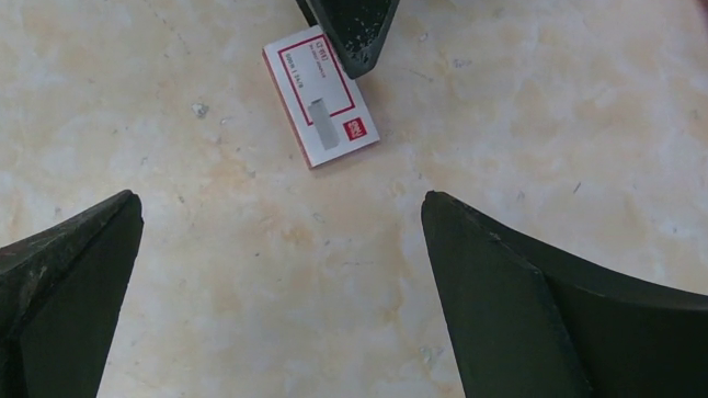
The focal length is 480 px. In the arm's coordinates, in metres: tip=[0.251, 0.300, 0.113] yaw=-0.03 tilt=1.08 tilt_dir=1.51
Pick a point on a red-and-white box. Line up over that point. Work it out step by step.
Red-and-white box: pixel (321, 95)
Spot straight below the gripper: (277, 217)
Offset right in the image ≈ 0.022 m
Offset up in the image ≈ 0.062 m
Image right, in the arm's axes = (cos(yaw), sin(yaw)) = (cos(-0.03), sin(-0.03)) = (1.000, -0.030)
Image up, in the arm's axes = (-sin(yaw), cos(yaw)) = (0.030, 1.000)
Move = offset right × image right + offset up × image up = 0.022 × (1.000, -0.030) + 0.062 × (0.030, 1.000) = (0.024, 0.061) m
Goal = tip + move = (0.251, 0.300) + (0.024, 0.061) = (0.275, 0.361) m
Distance to move = √(0.024² + 0.061²) = 0.066 m
Lined up to begin with (within 0.02 m)? 0.066 ≥ 0.02, so no
